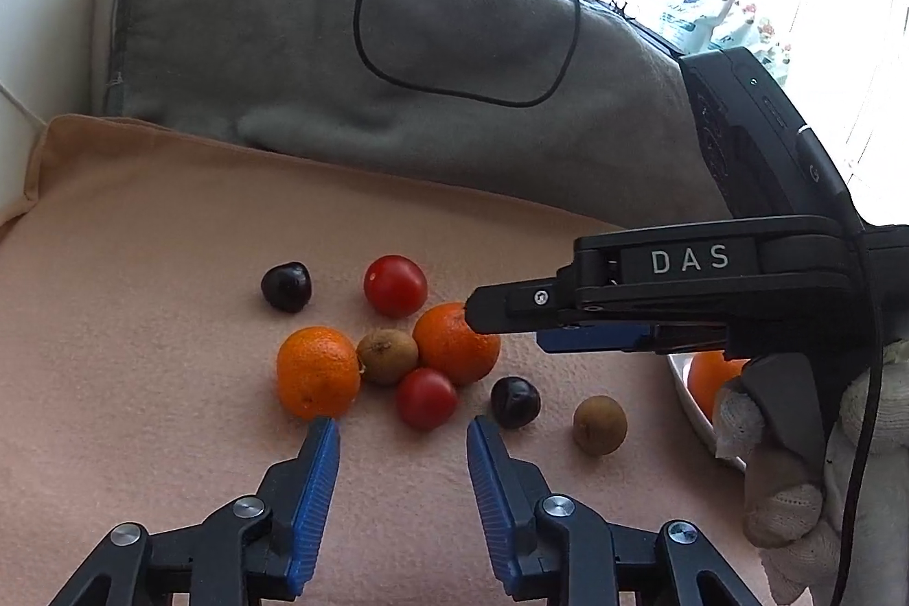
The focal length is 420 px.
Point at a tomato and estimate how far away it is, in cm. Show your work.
Position in the image: (395, 285)
Endpoints: (373, 305), (418, 266)
Apparent span = sqrt((418 - 373)^2 + (305 - 266)^2) = 60 px
Real span ≈ 3.1 cm
Depth = focal length * real span / apparent span = 420 * 3.1 / 60 = 21.7 cm
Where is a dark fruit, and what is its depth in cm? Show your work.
Position in the image: (516, 402)
Endpoints: (515, 376), (515, 428)
Apparent span = 428 - 376 = 52 px
Real span ≈ 2.4 cm
Depth = focal length * real span / apparent span = 420 * 2.4 / 52 = 19.4 cm
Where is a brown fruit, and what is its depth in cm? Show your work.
Position in the image: (386, 353)
Endpoints: (387, 329), (387, 385)
Apparent span = 385 - 329 = 56 px
Real span ≈ 2.4 cm
Depth = focal length * real span / apparent span = 420 * 2.4 / 56 = 18.0 cm
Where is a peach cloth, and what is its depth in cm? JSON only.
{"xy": [89, 381], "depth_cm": 14.0}
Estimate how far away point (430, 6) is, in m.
0.22
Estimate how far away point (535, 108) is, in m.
0.28
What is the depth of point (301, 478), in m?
0.09
